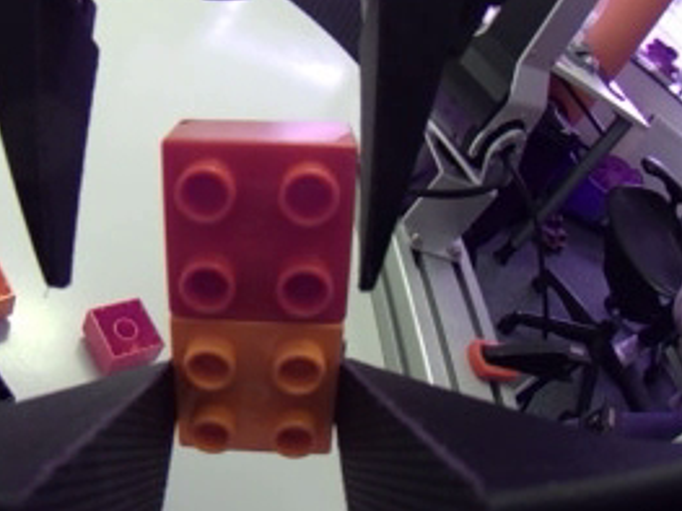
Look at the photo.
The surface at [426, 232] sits forty-four centimetres from the camera.
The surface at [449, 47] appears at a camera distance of twelve centimetres.
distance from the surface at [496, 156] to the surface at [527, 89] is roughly six centimetres
